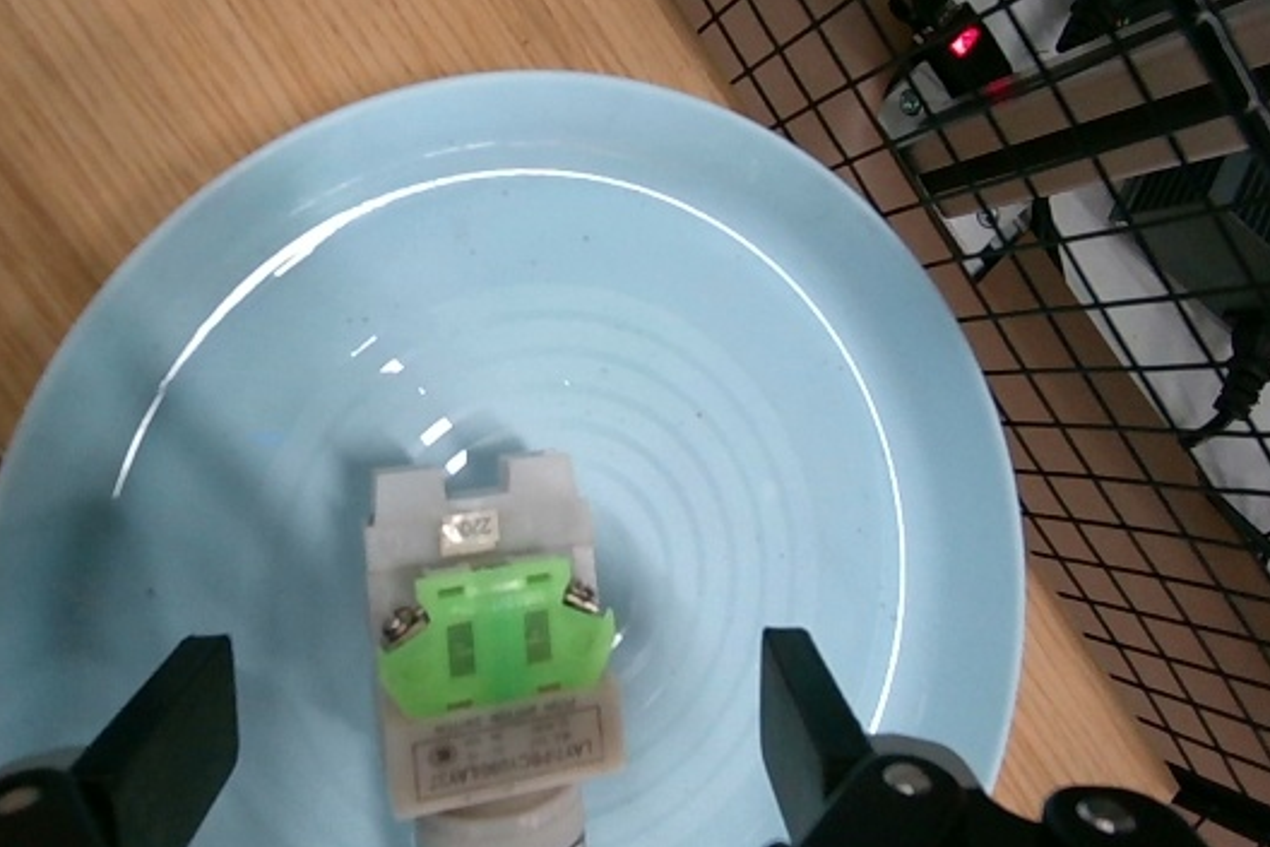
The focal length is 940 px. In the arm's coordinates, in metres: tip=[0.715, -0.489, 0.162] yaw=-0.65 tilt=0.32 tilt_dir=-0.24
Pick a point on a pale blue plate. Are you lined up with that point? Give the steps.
Pale blue plate: at (819, 436)
Going straight down, the gripper lands at: (502, 656)
Gap right in the picture ≈ 0.070 m
Gap up in the picture ≈ 0.034 m
Picture right, in the arm's axes = (cos(yaw), sin(yaw)) = (cos(-0.65), sin(-0.65)) = (0.796, -0.605)
Picture up, in the arm's axes = (-sin(yaw), cos(yaw)) = (0.605, 0.796)
Move = gap right * picture right + gap up * picture up = 0.070 * (0.796, -0.605) + 0.034 * (0.605, 0.796) = (0.076, -0.015) m
New position = tip + move = (0.715, -0.489) + (0.076, -0.015) = (0.791, -0.504) m
Distance to move = sqrt(0.076^2 + (-0.015)^2) = 0.077 m
Lined up (within 0.02 m)? 0.077 >= 0.02, so no
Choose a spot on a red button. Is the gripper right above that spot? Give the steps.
Red button: at (487, 665)
Going straight down, the gripper lands at: (502, 656)
Gap right in the picture ≈ -0.008 m
Gap up in the picture ≈ 0.007 m
Picture right, in the arm's axes = (cos(yaw), sin(yaw)) = (cos(-0.65), sin(-0.65)) = (0.796, -0.605)
Picture up, in the arm's axes = (-sin(yaw), cos(yaw)) = (0.605, 0.796)
Move = gap right * picture right + gap up * picture up = -0.008 * (0.796, -0.605) + 0.007 * (0.605, 0.796) = (-0.002, 0.010) m
New position = tip + move = (0.715, -0.489) + (-0.002, 0.010) = (0.713, -0.479) m
Distance to move = sqrt((-0.002)^2 + 0.010^2) = 0.010 m
Lined up (within 0.02 m)? 0.010 < 0.02, so yes
